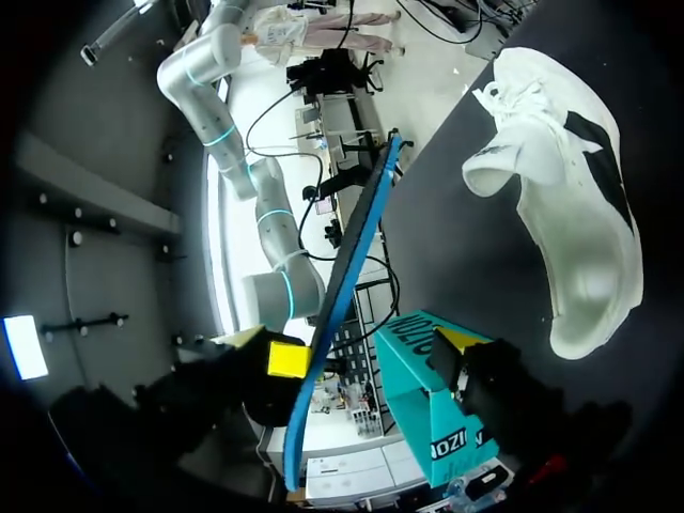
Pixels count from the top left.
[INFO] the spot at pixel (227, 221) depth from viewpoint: 301 cm
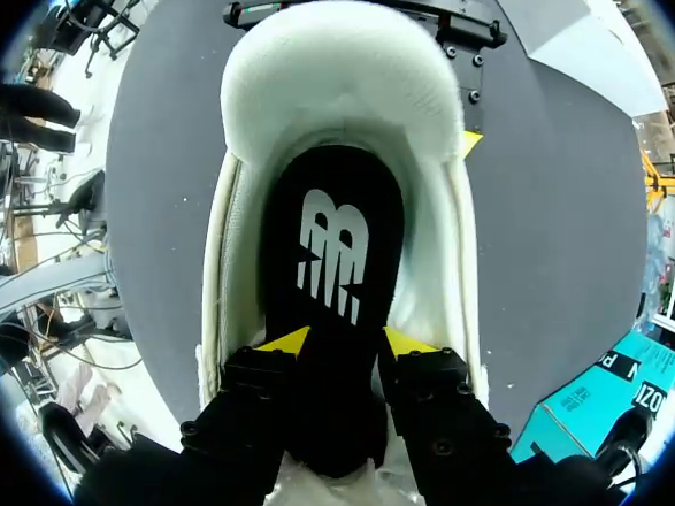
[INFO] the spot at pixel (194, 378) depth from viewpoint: 17 cm
